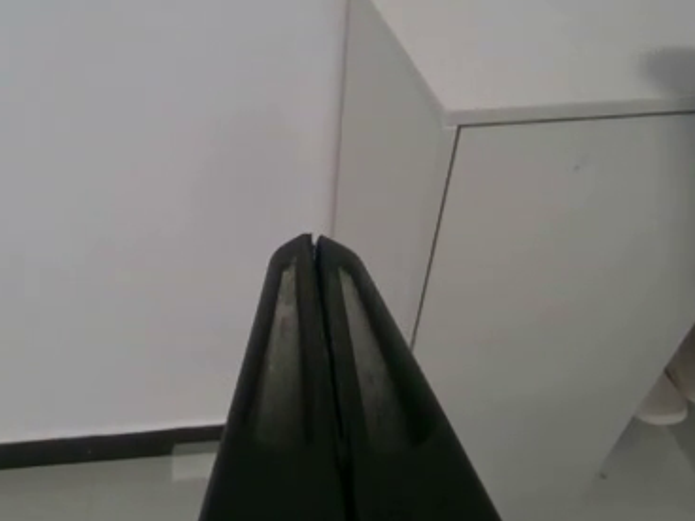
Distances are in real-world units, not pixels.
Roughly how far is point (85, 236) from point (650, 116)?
0.610 metres

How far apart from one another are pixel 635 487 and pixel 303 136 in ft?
2.362

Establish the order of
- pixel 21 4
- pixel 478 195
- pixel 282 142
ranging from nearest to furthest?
pixel 478 195 < pixel 21 4 < pixel 282 142

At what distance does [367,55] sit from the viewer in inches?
21.96

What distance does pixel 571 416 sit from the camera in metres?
0.657

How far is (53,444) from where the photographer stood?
99.4cm

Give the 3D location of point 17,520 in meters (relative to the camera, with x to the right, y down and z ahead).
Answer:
(-0.551, 0.436, 0.964)

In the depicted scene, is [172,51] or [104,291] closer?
[172,51]

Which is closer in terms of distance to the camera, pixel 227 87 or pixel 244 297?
pixel 227 87

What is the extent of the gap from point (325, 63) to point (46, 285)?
45.9cm

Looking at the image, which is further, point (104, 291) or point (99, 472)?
point (99, 472)

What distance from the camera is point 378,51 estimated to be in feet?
1.709

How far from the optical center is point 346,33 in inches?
25.43

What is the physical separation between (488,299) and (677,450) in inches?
27.74

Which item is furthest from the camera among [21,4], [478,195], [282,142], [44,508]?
[44,508]

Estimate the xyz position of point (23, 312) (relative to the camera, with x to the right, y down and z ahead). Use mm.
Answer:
(-443, 70, 801)

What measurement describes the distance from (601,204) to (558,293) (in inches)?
3.38

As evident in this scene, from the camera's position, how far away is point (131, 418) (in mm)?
992

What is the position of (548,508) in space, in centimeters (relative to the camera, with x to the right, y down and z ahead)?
(25.1, 31.5, 81.5)

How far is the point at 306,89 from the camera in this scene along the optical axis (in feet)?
2.225

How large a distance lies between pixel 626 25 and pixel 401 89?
0.176 m

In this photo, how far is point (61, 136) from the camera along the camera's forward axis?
0.655 metres

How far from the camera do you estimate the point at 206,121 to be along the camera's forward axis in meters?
0.680
